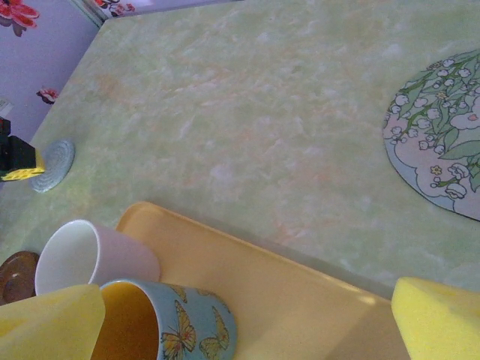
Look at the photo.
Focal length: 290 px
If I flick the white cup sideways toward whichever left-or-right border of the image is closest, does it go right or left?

left

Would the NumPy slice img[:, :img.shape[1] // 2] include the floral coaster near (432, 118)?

no

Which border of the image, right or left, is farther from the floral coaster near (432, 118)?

left

